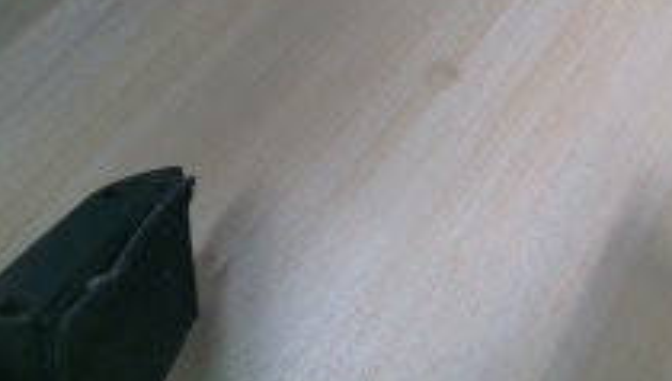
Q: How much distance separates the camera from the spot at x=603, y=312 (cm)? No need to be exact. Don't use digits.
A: ten centimetres
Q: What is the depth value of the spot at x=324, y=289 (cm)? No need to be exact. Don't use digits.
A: eleven centimetres
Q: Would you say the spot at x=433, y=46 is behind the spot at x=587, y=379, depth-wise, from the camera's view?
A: yes
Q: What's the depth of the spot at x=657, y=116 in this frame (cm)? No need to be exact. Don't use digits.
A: twelve centimetres
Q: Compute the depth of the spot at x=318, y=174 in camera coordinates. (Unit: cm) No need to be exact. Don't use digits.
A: eleven centimetres
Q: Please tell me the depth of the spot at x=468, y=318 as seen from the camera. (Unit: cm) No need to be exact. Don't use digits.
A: ten centimetres
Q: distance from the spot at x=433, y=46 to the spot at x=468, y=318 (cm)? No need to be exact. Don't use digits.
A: five centimetres
